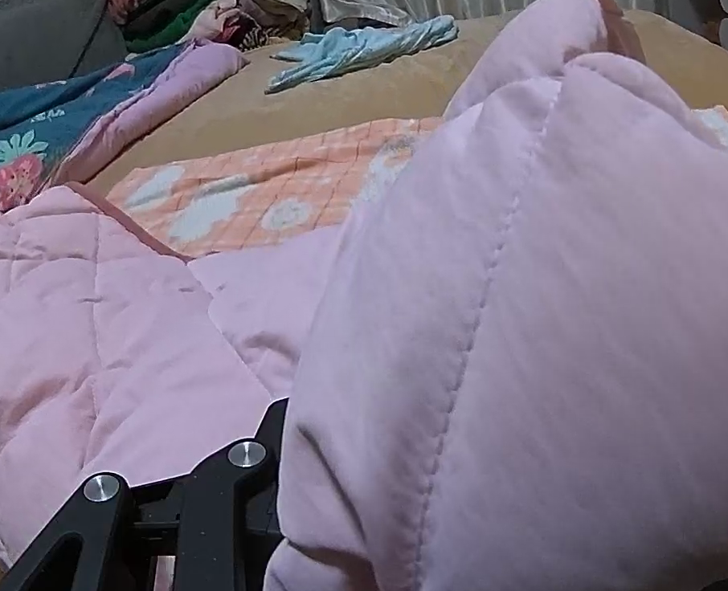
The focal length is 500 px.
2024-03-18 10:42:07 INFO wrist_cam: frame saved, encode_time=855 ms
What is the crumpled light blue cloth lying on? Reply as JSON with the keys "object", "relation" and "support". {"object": "light blue cloth", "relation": "on", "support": "tan surface"}
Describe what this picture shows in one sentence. A black gripper is at a puffy, stitched pink quilted item, with patterned bedding and a crumpled light blue cloth lying behind it.
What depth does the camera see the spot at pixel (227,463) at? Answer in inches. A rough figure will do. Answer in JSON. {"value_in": 3}
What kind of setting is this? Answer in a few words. A bed-like area with bedding
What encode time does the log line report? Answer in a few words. 855 ms
